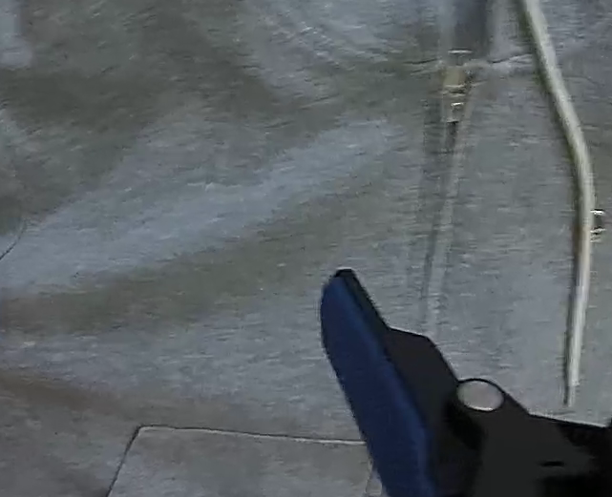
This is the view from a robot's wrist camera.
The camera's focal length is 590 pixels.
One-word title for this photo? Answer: Garment
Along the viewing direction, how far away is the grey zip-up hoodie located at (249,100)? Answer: Judging by eye, the grey zip-up hoodie located at (249,100) is 9.3 inches from the camera.
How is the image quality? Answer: The image is somewhat dim, soft and grainy.
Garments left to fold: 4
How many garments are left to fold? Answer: 4 garments
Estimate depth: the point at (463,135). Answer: Seen from the camera, the point at (463,135) lies at a depth of 10.0 inches.
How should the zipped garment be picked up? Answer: Gently pinch a fold of fabric
